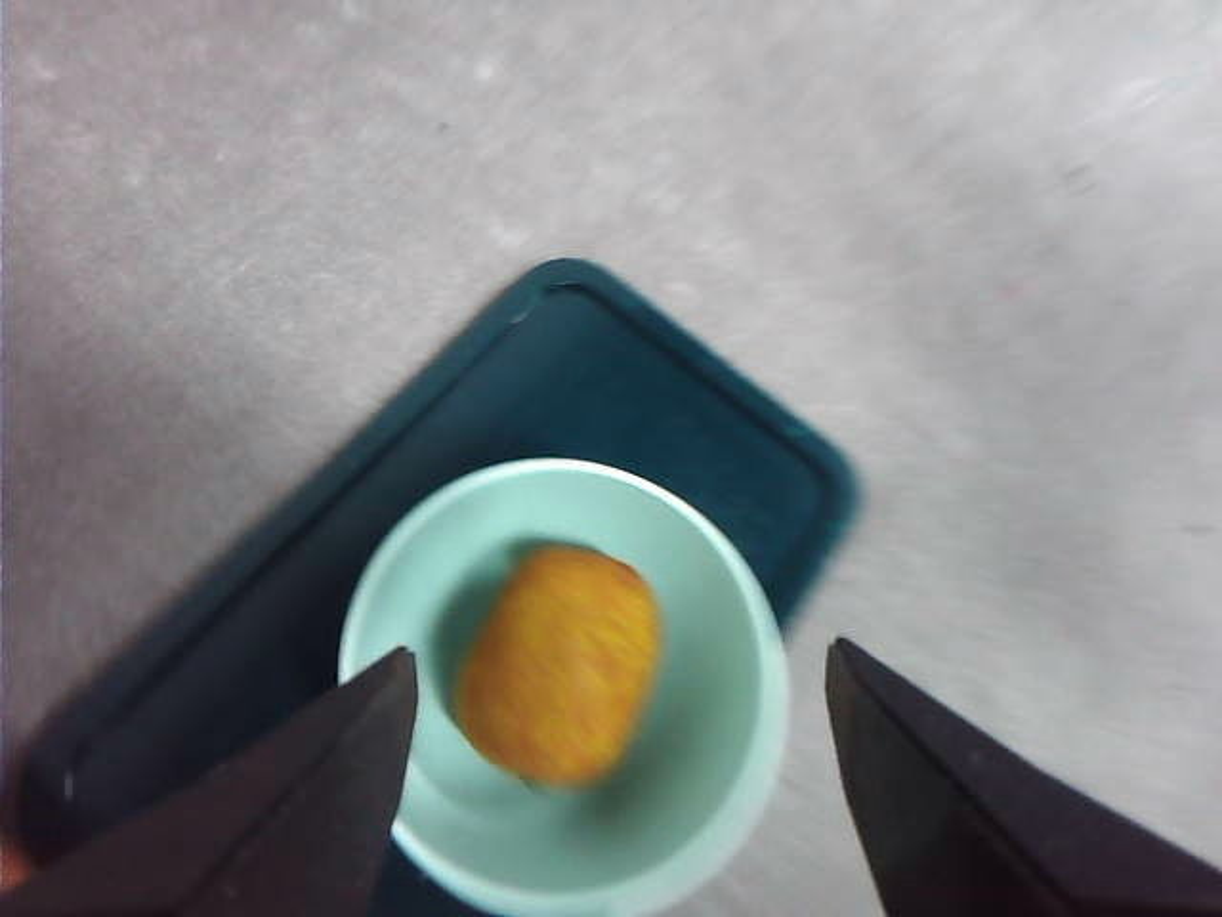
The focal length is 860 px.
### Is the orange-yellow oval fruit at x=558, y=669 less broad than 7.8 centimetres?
Yes.

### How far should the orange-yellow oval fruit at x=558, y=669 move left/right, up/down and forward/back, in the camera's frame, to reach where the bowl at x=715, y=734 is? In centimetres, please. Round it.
Right: 5 centimetres, down: 2 centimetres and forward: 1 centimetre.

